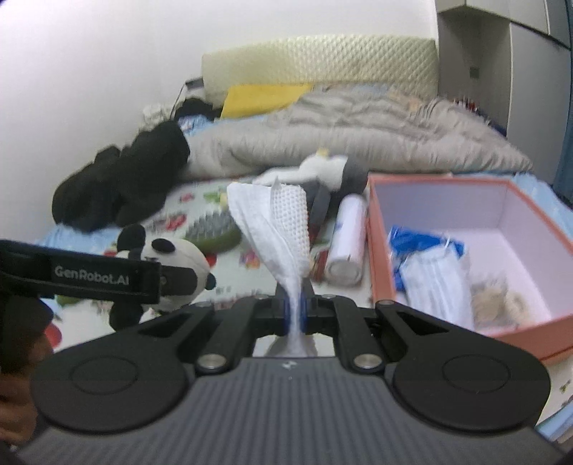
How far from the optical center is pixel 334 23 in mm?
1555

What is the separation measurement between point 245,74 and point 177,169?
139.2 cm

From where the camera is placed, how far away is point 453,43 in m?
1.402

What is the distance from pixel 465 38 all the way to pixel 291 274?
231.8 centimetres

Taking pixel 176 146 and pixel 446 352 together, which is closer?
pixel 446 352

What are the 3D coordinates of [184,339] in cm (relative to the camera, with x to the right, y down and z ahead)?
(-2.9, 3.2, 6.4)

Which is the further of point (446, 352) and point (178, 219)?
point (178, 219)

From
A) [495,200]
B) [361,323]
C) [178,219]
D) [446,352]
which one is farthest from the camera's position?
[178,219]

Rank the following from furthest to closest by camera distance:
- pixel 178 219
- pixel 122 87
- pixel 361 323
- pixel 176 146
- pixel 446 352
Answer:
1. pixel 122 87
2. pixel 176 146
3. pixel 178 219
4. pixel 361 323
5. pixel 446 352

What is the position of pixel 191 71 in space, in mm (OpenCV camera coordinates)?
(-843, -1271, 1869)

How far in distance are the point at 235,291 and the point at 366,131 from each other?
23.21 inches

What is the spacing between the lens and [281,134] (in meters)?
0.800

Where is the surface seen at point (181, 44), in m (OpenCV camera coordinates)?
(-0.919, -1.493, 1.729)

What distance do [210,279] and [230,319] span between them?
0.395 ft

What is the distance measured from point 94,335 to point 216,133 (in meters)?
0.880

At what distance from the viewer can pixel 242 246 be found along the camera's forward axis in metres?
0.515

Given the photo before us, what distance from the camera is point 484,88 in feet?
4.819

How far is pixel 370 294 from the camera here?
0.381 metres

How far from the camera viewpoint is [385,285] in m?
0.264

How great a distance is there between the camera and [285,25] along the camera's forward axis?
161.2 centimetres

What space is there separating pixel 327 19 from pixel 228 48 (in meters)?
0.790

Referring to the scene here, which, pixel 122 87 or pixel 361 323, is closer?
pixel 361 323

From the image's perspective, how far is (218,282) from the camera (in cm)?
43.6
